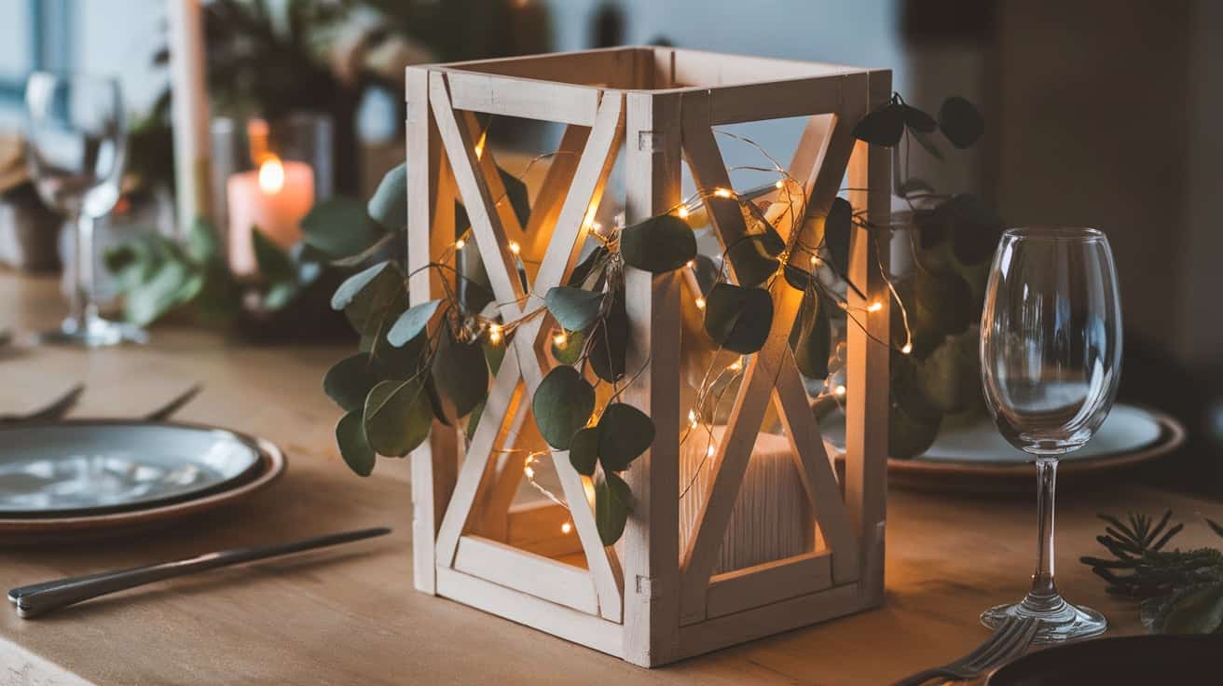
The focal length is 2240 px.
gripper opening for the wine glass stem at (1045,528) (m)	0.007
